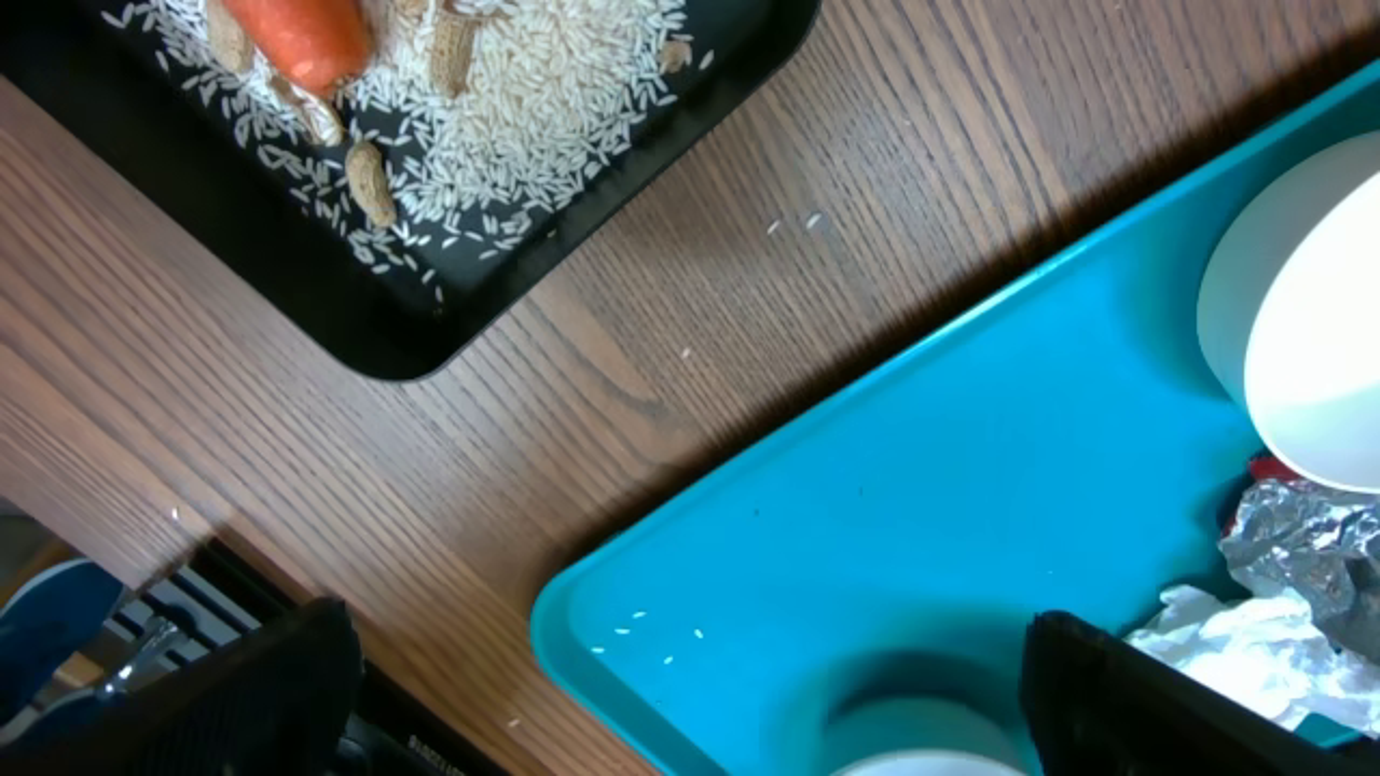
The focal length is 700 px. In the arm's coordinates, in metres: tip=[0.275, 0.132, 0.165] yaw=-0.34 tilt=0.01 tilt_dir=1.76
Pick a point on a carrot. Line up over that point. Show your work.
Carrot: at (309, 33)
Spot straight below the gripper: (694, 274)
Error right in the picture ≈ -0.105 m
Error up in the picture ≈ 0.077 m
Picture right, in the arm's axes = (cos(yaw), sin(yaw)) = (cos(-0.34), sin(-0.34)) = (0.943, -0.333)
Picture up, in the arm's axes = (-sin(yaw), cos(yaw)) = (0.333, 0.943)
Move = error right × picture right + error up × picture up = -0.105 × (0.943, -0.333) + 0.077 × (0.333, 0.943) = (-0.073, 0.108) m
New position = tip + move = (0.275, 0.132) + (-0.073, 0.108) = (0.202, 0.240) m
Length of the move = √((-0.073)² + 0.108²) = 0.130 m
Lined up to begin with (within 0.02 m)? 0.130 ≥ 0.02, so no
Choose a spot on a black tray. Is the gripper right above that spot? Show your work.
Black tray: at (74, 65)
Spot straight below the gripper: (694, 274)
Error right in the picture ≈ -0.196 m
Error up in the picture ≈ 0.068 m
Picture right, in the arm's axes = (cos(yaw), sin(yaw)) = (cos(-0.34), sin(-0.34)) = (0.943, -0.333)
Picture up, in the arm's axes = (-sin(yaw), cos(yaw)) = (0.333, 0.943)
Move = error right × picture right + error up × picture up = -0.196 × (0.943, -0.333) + 0.068 × (0.333, 0.943) = (-0.162, 0.129) m
New position = tip + move = (0.275, 0.132) + (-0.162, 0.129) = (0.113, 0.261) m
Length of the move = √((-0.162)² + 0.129²) = 0.207 m
Lined up (within 0.02 m)? 0.207 ≥ 0.02, so no
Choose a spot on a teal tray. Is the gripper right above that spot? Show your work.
Teal tray: at (995, 488)
Spot straight below the gripper: (694, 274)
Error right in the picture ≈ 0.124 m
Error up in the picture ≈ -0.087 m
Picture right, in the arm's axes = (cos(yaw), sin(yaw)) = (cos(-0.34), sin(-0.34)) = (0.943, -0.333)
Picture up, in the arm's axes = (-sin(yaw), cos(yaw)) = (0.333, 0.943)
Move = error right × picture right + error up × picture up = 0.124 × (0.943, -0.333) + (-0.087) × (0.333, 0.943) = (0.088, -0.123) m
New position = tip + move = (0.275, 0.132) + (0.088, -0.123) = (0.363, 0.009) m
Length of the move = √(0.088² + (-0.123)²) = 0.151 m
Lined up (within 0.02 m)? 0.151 ≥ 0.02, so no
